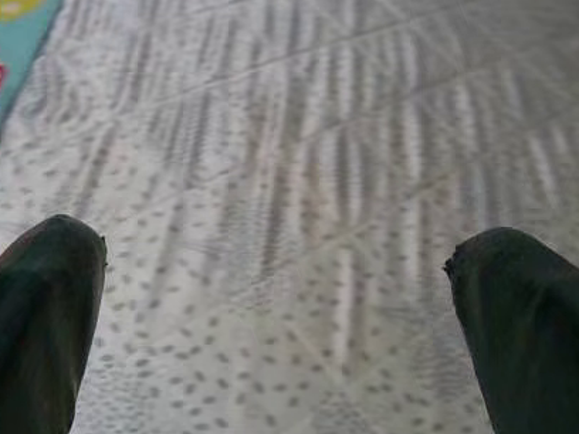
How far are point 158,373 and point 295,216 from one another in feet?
0.59

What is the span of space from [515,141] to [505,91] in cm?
8.1

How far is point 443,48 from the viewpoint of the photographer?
0.71 metres

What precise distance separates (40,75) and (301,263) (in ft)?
0.94

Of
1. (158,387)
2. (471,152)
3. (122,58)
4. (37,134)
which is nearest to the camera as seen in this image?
(158,387)

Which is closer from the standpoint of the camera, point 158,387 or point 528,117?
point 158,387

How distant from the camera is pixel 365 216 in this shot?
0.52 meters

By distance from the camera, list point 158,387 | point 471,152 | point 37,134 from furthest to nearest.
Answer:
point 471,152, point 37,134, point 158,387

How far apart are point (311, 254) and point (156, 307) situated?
0.14m

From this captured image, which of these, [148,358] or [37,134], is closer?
[148,358]

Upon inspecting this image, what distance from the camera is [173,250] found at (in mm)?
442

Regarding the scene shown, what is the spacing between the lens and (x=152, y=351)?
39.2 cm

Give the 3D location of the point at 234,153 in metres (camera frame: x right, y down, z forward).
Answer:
(-0.050, -0.056, 0.516)

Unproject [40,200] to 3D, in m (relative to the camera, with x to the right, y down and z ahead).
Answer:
(-0.193, -0.012, 0.431)

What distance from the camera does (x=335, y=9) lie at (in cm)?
69.1

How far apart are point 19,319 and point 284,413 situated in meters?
0.36

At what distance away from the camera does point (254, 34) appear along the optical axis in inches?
24.41

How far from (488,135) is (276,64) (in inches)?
9.43

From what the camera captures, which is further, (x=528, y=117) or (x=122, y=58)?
(x=528, y=117)

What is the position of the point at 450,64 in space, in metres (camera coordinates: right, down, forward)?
(0.185, -0.176, 0.695)

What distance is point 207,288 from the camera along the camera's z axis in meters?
0.43

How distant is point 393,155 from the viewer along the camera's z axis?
577 millimetres

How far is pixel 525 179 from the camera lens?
0.62 metres
